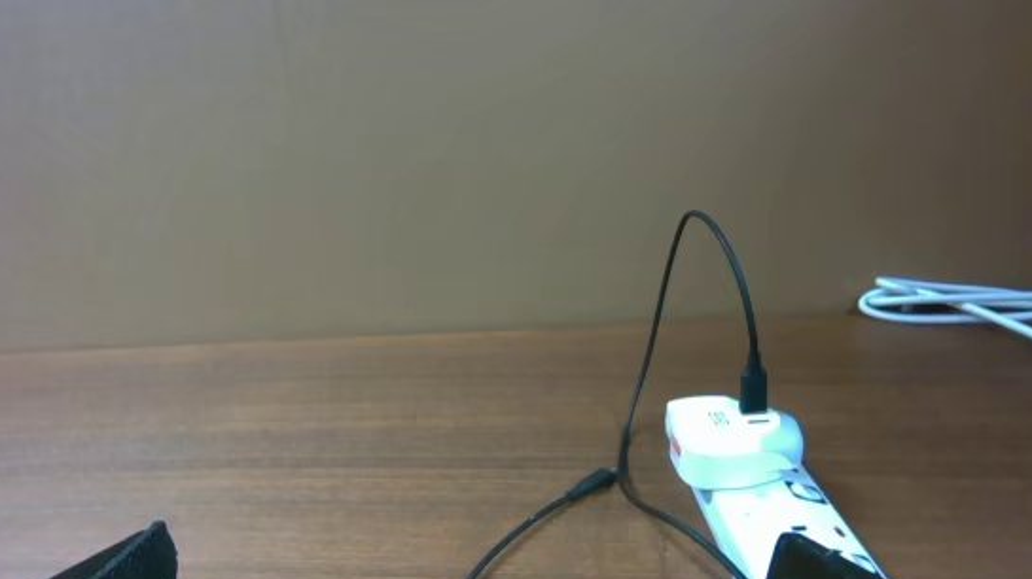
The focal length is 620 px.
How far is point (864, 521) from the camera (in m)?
0.345
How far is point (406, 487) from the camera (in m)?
0.415
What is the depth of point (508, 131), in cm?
55.5
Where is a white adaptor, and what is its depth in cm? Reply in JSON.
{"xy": [735, 451], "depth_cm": 33.1}
